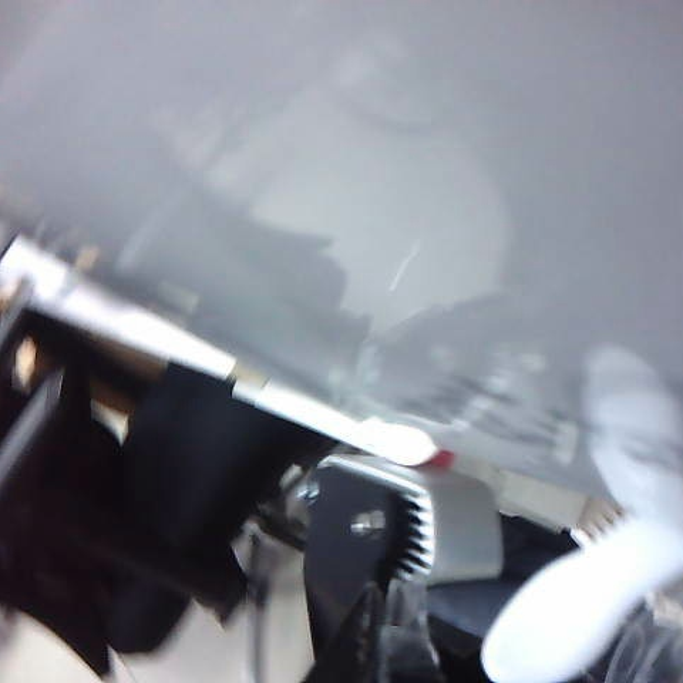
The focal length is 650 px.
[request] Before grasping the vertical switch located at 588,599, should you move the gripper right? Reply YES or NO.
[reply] YES
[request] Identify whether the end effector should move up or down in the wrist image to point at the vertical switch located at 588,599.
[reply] down
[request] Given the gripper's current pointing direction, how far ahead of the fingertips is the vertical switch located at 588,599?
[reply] about 1.9 cm
